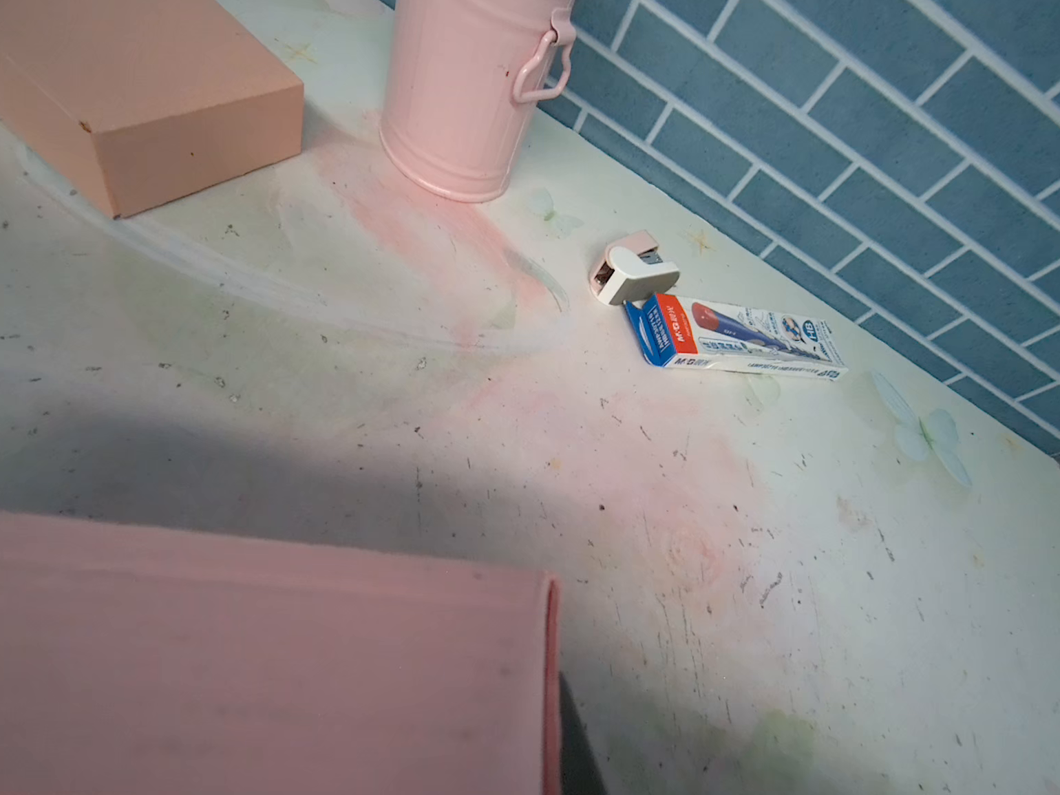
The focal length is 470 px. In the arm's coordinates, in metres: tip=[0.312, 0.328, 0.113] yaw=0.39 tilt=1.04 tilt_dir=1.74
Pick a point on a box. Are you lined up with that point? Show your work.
Box: pixel (141, 91)
Spot straight below the gripper: (422, 709)
Offset right in the picture ≈ -0.152 m
Offset up in the picture ≈ 0.216 m
Picture right, in the arm's axes = (cos(yaw), sin(yaw)) = (cos(0.39), sin(0.39)) = (0.925, 0.380)
Picture up, in the arm's axes = (-sin(yaw), cos(yaw)) = (-0.380, 0.925)
Move = offset right × picture right + offset up × picture up = -0.152 × (0.925, 0.380) + 0.216 × (-0.380, 0.925) = (-0.223, 0.142) m
Target = tip + move = (0.312, 0.328) + (-0.223, 0.142) = (0.089, 0.470) m
Distance to move = √((-0.223)² + 0.142²) = 0.264 m
Lined up (within 0.02 m)? 0.264 ≥ 0.02, so no
